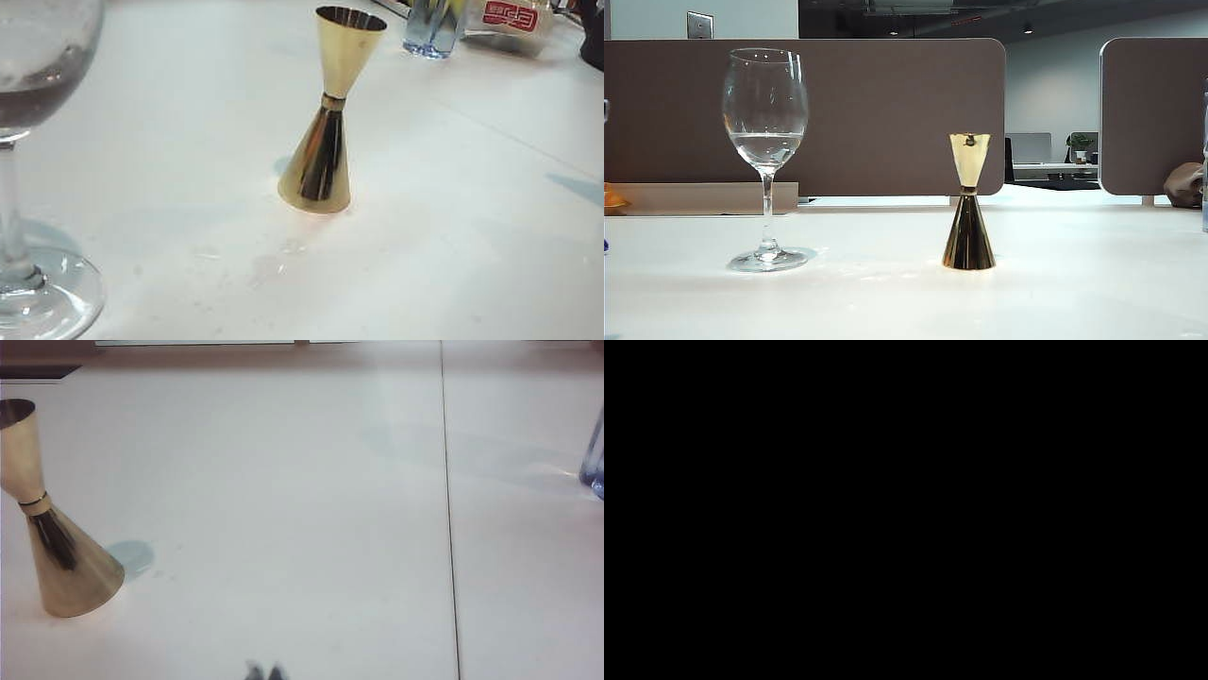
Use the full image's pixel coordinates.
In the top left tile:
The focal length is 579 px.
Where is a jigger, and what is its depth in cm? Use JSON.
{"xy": [327, 112], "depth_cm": 37.4}
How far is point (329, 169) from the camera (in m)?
0.382
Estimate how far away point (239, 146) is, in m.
0.436
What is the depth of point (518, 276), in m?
0.368
